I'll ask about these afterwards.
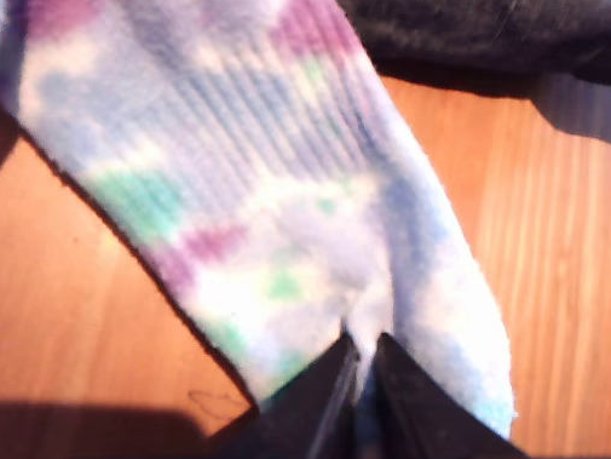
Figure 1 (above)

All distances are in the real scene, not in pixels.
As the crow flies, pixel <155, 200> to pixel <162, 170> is 7 millimetres.
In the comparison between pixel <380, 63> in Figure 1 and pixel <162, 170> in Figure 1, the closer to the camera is pixel <162, 170> in Figure 1.
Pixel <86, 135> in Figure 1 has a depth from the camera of 117 millimetres.
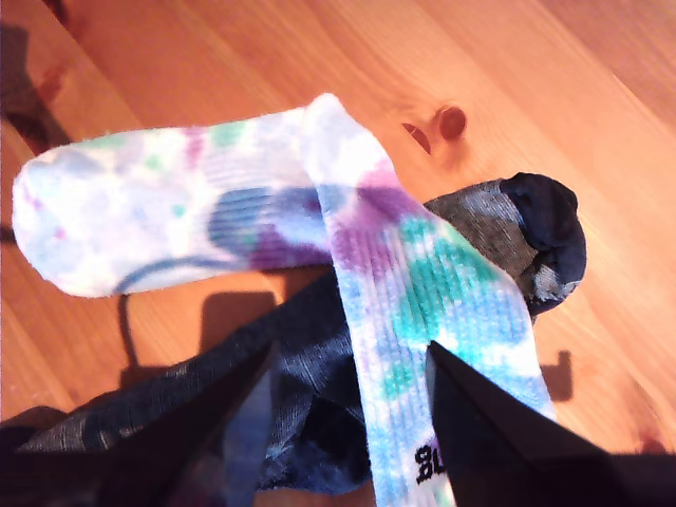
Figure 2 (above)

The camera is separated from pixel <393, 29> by 237 millimetres.
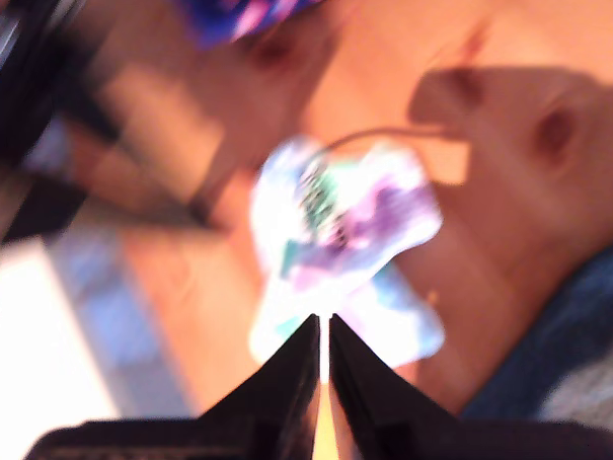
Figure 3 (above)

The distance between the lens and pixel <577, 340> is 230 millimetres.
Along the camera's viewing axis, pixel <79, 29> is 136 millimetres out.
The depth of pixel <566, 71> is 243 millimetres.
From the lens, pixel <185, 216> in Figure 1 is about 120 millimetres away.
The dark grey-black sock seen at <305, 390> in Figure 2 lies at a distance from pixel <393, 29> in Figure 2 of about 176 millimetres.
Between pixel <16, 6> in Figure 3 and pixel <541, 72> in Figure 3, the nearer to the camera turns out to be pixel <16, 6> in Figure 3.
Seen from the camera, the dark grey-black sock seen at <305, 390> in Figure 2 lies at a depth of 189 millimetres.
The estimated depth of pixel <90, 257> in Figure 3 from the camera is 408 millimetres.
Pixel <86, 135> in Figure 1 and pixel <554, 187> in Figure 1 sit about 122 millimetres from each other.
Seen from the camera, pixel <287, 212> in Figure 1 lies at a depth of 124 millimetres.
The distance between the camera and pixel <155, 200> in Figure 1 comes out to 119 millimetres.
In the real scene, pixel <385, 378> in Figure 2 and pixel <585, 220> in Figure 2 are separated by 119 millimetres, point to point.
